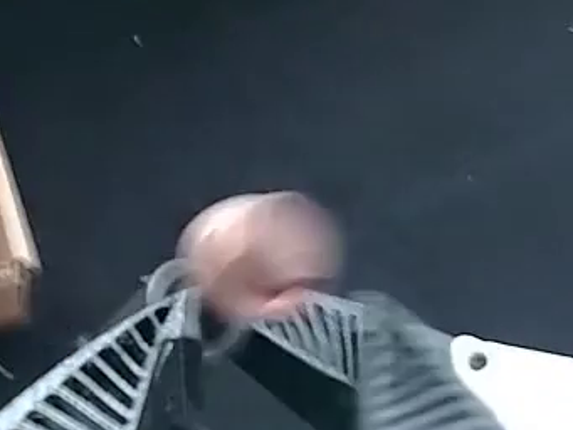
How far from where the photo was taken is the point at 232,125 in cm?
34.9

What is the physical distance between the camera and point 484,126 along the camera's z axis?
1.373ft

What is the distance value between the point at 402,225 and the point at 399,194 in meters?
0.02

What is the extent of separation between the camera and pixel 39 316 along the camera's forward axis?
269 millimetres

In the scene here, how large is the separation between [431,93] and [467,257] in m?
0.10

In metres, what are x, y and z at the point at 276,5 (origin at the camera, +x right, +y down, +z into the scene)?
(-0.005, -0.111, 0.404)

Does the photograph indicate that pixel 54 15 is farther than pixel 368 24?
No

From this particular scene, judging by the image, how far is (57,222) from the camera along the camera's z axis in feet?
0.95

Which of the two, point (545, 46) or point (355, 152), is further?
point (545, 46)

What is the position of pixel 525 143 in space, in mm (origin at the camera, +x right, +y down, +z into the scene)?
(131, -39, 424)

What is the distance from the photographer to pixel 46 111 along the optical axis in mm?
313

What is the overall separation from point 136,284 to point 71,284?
0.03m

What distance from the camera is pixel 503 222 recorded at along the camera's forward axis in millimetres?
386

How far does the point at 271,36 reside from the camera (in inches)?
15.36

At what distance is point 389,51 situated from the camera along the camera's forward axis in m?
0.42

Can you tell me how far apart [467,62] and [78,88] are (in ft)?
0.75

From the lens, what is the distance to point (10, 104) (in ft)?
1.01

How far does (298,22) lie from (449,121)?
0.317 feet

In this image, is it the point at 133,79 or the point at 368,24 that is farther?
the point at 368,24

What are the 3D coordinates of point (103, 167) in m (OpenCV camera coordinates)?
(-0.075, -0.020, 0.310)

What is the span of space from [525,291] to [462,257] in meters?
0.03
